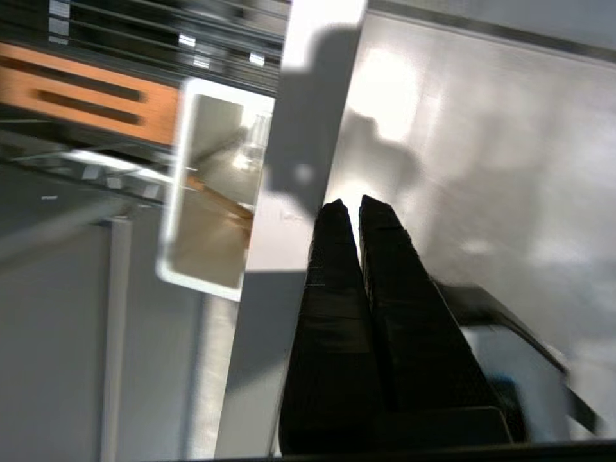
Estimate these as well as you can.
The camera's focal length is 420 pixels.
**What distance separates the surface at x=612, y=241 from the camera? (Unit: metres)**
0.828 m.

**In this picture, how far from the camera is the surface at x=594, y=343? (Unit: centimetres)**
91.8 cm.

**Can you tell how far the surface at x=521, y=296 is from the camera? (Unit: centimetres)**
90.3 cm.

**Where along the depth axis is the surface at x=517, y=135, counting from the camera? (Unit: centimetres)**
78.5 cm.

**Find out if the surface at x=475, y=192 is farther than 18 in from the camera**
Yes.

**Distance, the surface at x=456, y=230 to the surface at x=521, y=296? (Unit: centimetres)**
22.2 cm.

